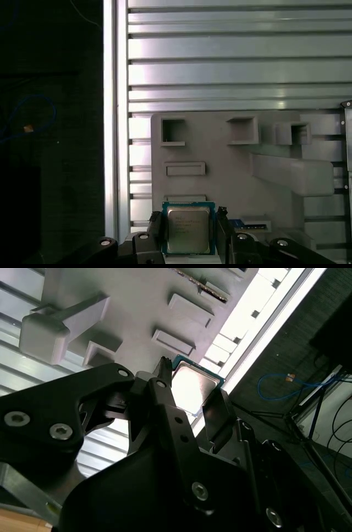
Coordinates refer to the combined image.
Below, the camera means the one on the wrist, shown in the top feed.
the cpu seen at (188, 234) depth estimate	149mm.
the surface at (35, 30) distance to camera	1204mm.
lens-to-surface at (201, 208) distance	151mm.
